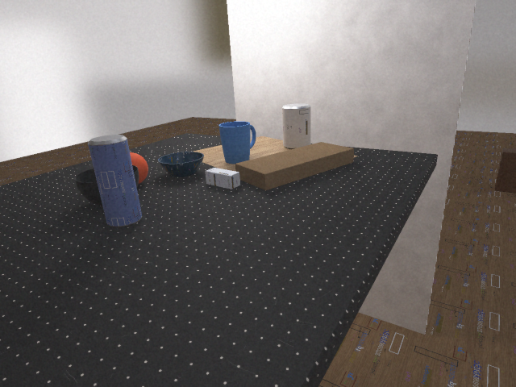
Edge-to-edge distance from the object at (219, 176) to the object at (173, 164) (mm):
51
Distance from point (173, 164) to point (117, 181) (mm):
220
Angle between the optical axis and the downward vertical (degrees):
69
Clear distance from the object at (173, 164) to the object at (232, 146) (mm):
58
